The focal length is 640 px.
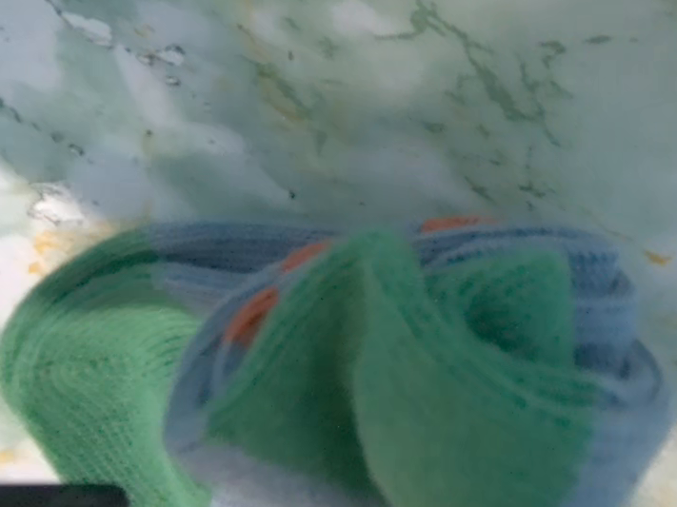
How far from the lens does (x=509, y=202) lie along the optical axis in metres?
0.11

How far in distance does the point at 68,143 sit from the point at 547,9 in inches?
3.88

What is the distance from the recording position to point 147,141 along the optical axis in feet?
0.44

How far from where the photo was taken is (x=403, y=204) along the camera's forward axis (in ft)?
0.38

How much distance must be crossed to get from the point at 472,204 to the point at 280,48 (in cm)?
4.3

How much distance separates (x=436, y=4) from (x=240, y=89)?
0.04 meters

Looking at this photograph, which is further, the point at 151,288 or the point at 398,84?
the point at 151,288

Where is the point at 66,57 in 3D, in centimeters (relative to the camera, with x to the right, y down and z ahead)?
(-5.0, -3.6, 13.6)

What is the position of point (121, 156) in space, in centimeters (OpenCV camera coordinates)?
(-4.1, -1.9, 13.8)

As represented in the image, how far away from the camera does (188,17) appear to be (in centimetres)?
12.2

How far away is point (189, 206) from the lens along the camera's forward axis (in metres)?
0.14

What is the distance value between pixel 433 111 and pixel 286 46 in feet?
0.10

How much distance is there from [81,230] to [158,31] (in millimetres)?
45

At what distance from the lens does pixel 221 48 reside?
12.1 centimetres

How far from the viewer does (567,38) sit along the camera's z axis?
0.10 metres

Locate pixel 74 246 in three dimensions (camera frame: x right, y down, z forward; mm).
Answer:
(-52, -2, 150)

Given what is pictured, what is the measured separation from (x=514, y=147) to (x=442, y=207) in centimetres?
1.7

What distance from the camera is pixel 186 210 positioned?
136 millimetres

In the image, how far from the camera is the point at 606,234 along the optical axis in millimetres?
102
